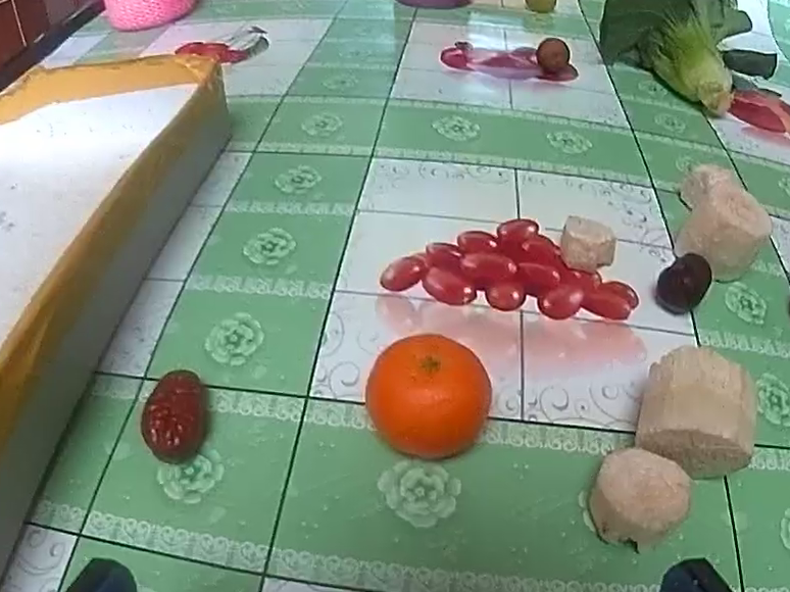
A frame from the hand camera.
Question: Moving the red date at pixel 174,412 horizontally to reach the tangerine at pixel 429,395: right or left?
Answer: right

Question: Based on the photo, is the tangerine at pixel 429,395 too wide to grip with fingers that open to 0.7 inches? Answer yes or no.
Answer: yes

